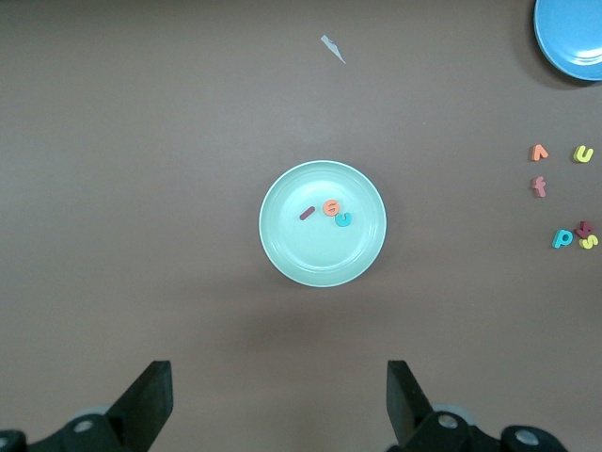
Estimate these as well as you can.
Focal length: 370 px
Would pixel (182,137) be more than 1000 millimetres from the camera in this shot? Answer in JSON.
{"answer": false}

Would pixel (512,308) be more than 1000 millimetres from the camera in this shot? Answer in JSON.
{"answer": false}

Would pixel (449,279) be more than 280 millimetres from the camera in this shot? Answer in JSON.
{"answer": true}

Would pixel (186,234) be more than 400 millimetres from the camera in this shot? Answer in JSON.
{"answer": true}

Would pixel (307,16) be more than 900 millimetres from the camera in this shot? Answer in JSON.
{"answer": false}

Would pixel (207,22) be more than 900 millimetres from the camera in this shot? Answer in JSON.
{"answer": false}

